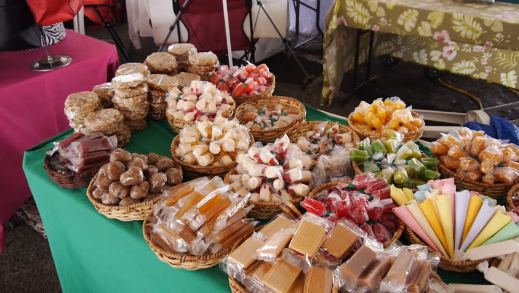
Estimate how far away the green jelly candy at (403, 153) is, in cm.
133.2
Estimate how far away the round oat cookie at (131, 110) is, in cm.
168.0
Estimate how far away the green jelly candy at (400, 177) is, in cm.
123.8
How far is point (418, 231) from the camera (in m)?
1.06
